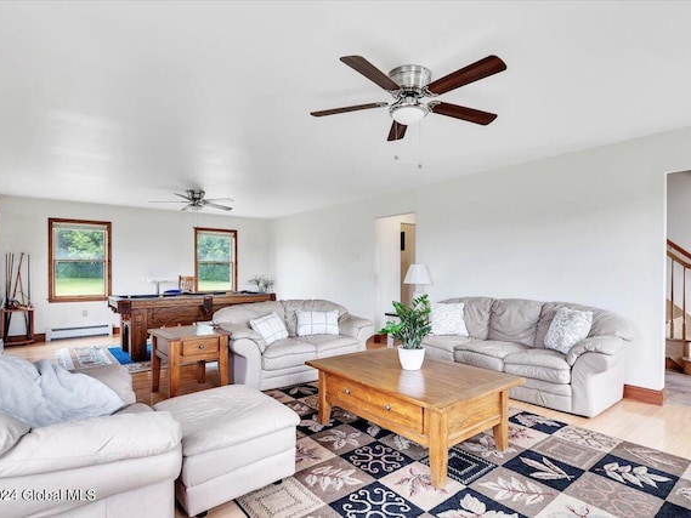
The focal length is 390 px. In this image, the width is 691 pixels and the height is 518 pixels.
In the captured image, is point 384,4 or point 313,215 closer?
point 384,4

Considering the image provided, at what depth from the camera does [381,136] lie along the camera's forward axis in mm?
3678

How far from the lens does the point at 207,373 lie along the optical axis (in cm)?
482

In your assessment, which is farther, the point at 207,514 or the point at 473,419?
the point at 473,419

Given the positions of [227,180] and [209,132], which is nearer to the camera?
[209,132]

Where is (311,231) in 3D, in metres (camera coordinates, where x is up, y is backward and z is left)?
(0.59, -8.23, 0.70)

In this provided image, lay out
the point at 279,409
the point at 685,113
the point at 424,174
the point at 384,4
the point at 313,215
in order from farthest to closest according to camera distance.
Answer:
1. the point at 313,215
2. the point at 424,174
3. the point at 685,113
4. the point at 279,409
5. the point at 384,4

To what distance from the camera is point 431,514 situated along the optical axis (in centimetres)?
196

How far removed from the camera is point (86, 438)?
149 centimetres

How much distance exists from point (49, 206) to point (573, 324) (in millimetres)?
8470

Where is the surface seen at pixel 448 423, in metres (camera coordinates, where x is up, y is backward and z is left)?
(-0.97, -2.26, -0.61)

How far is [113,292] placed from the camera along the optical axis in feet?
25.5

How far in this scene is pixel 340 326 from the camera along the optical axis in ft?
15.8

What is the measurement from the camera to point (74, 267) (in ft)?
24.7

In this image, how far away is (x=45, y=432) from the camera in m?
1.45

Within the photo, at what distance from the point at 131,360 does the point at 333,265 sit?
3.63 meters

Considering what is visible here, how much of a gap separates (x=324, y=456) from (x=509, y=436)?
139 centimetres

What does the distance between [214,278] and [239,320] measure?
5.19 m

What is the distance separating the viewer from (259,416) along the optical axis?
2141 millimetres

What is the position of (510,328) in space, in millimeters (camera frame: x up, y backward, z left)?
(-758, -4215, -1815)

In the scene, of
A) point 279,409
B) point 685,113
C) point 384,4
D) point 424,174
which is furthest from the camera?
point 424,174

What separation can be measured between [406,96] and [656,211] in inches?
109

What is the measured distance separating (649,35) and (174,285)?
28.0 feet
